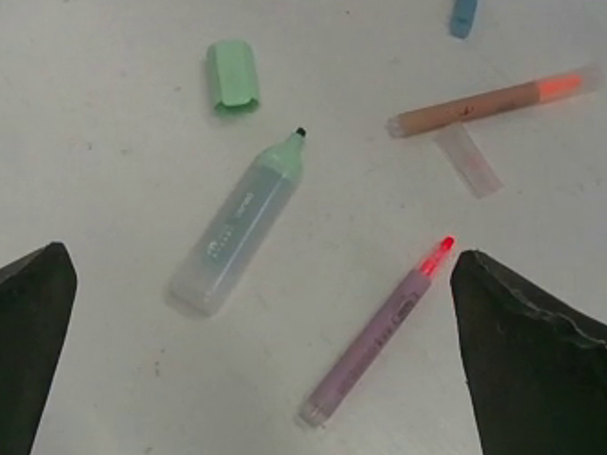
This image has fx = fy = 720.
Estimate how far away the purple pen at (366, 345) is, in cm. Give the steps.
Actual size ≈ 10.8 cm
Endpoints: (306, 423), (452, 236)
Apparent size = √((452 - 306)² + (423 - 236)²) = 237 px
Depth = focal length × actual size / apparent size = 720 × 10.8 / 237 = 32.8 cm
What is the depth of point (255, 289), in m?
0.325
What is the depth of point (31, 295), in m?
0.129
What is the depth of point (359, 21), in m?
0.404
